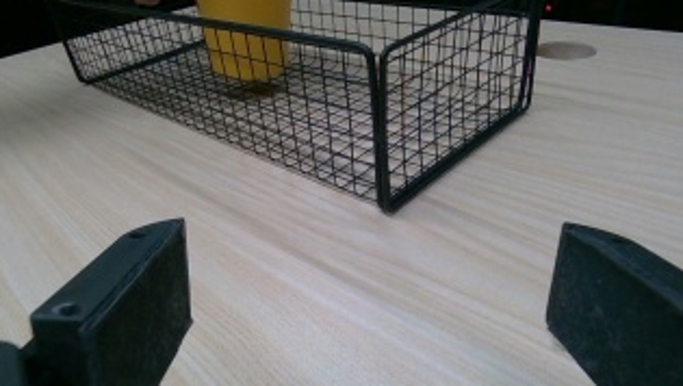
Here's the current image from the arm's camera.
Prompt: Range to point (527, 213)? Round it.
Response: Approx. 22 centimeters.

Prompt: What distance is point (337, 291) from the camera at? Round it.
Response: Approx. 19 centimeters.

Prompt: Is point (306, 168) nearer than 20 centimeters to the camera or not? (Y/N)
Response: N.

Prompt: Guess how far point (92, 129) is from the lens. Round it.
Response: Approx. 35 centimeters.

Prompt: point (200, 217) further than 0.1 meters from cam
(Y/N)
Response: Y.

